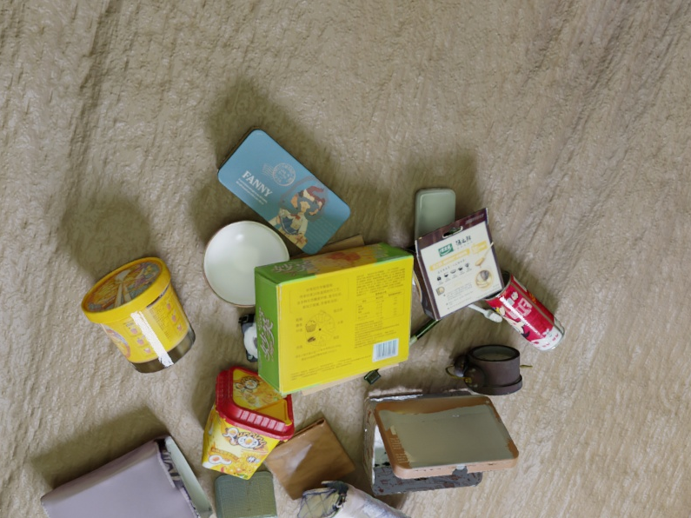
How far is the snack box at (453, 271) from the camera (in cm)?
108.8
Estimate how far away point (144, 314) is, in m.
0.98
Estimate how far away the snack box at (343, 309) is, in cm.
105.2
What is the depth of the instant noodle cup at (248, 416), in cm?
112.5
